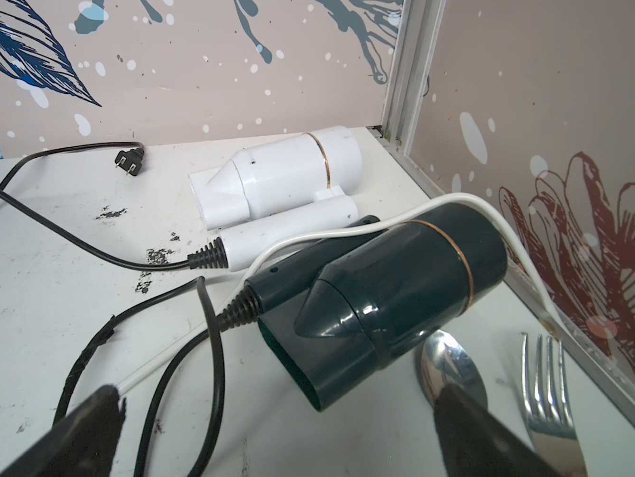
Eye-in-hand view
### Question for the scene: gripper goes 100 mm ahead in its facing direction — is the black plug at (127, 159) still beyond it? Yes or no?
Yes.

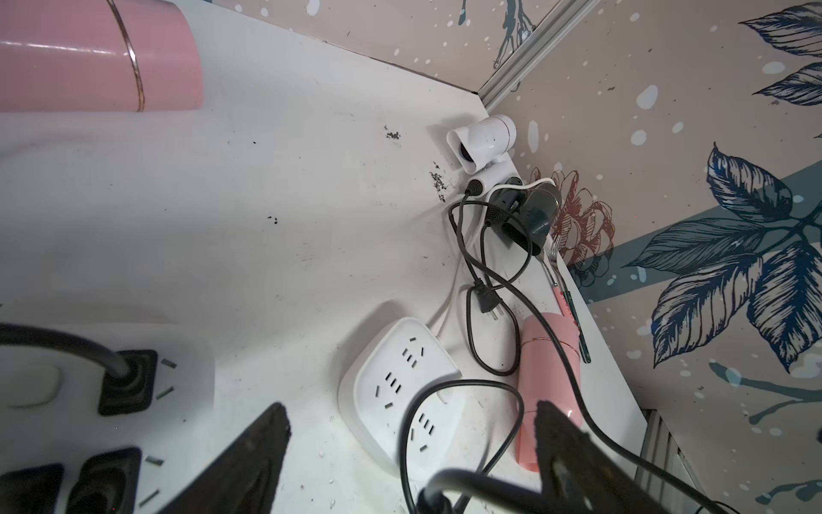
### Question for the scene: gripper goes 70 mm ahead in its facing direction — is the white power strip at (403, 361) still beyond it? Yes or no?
Yes.

